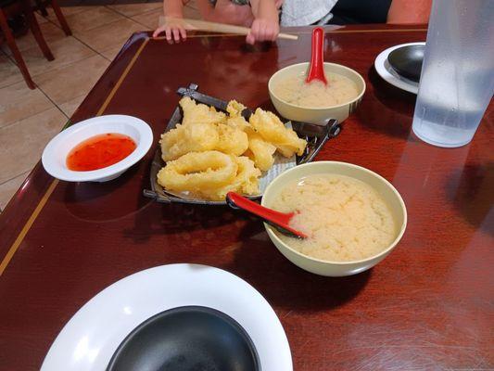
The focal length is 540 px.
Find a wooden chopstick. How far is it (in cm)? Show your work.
Location: (219, 27)
Opposite edges: (159, 19), (297, 38)
Size in pixels = √((297 - 159)² + (38 - 19)²) = 139 px
Physical size ≈ 20.7 cm
Distance = focal length · physical size / size in pixels = 540 · 20.7 / 139 = 80.4 cm
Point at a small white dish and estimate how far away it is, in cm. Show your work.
Location: (92, 130)
Opposite edges: (43, 162), (151, 131)
Size in pixels = √((151 - 43)² + (162 - 131)²) = 112 px
Physical size ≈ 12.0 cm
Distance = focal length · physical size / size in pixels = 540 · 12.0 / 112 = 57.9 cm
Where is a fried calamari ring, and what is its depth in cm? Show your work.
Location: (198, 172)
Opposite edges: (158, 178), (237, 165)
Size in pixels = √((237 - 158)² + (178 - 165)²) = 80 px
Physical size ≈ 7.3 cm
Distance = focal length · physical size / size in pixels = 540 · 7.3 / 80 = 49.3 cm
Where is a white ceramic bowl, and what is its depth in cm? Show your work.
Location: (350, 172)
Opposite edges: (265, 224), (406, 215)
Size in pixels = √((406 - 265)² + (224 - 215)²) = 141 px
Physical size ≈ 11.8 cm
Distance = focal length · physical size / size in pixels = 540 · 11.8 / 141 = 45.2 cm
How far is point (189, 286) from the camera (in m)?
0.42
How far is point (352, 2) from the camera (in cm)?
96.2
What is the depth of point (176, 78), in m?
0.71
